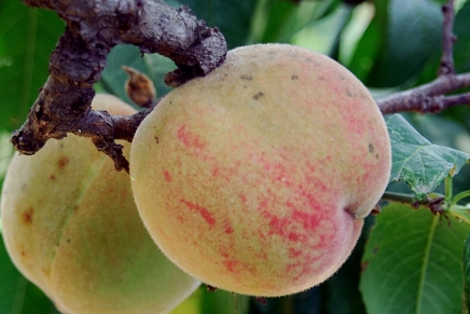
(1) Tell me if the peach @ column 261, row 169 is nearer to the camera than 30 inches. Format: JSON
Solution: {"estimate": true}
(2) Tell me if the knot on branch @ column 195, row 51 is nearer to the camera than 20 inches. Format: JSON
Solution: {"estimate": true}
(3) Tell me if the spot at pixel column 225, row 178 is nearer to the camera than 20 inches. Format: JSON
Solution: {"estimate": true}
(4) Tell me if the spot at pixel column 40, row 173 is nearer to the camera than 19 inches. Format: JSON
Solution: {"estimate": true}
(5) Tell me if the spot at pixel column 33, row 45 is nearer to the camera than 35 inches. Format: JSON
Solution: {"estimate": true}
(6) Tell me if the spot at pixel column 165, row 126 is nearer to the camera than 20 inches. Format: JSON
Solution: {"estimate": true}
